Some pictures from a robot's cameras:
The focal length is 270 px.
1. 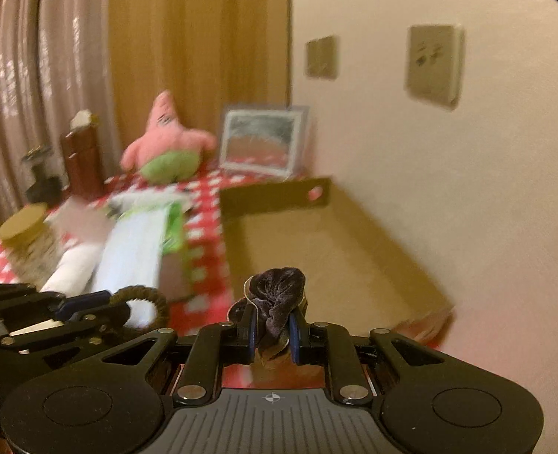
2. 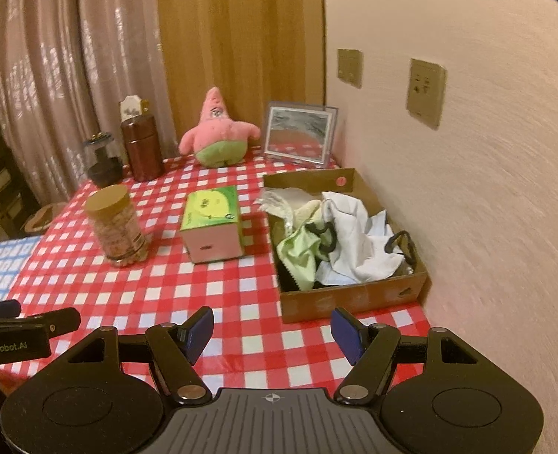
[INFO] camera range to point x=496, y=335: 8.4 inches
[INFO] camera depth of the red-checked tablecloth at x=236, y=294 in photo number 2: 16.8 inches
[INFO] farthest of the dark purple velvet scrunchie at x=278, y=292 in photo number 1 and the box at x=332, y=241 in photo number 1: The box
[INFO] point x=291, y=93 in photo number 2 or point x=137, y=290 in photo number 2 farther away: Point x=291, y=93 in photo number 2
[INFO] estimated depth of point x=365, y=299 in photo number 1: 13.6 inches
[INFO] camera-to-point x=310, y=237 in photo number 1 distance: 18.3 inches
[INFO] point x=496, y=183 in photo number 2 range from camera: 8.7 inches
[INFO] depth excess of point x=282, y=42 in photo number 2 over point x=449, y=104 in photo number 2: 17.6 inches
